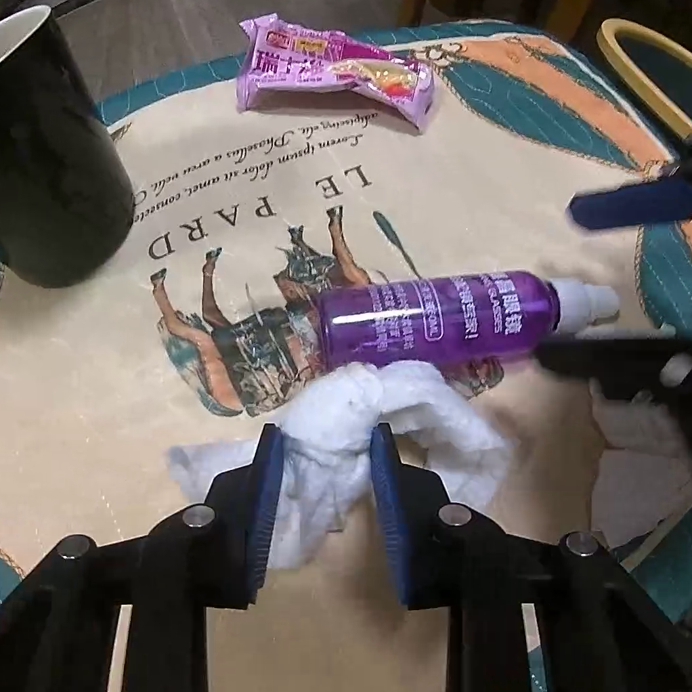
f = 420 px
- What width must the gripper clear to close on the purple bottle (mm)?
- Around 29 mm.
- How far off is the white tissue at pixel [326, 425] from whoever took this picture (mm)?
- Around 117 mm.
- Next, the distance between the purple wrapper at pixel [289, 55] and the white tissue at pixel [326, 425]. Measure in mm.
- Around 212 mm.
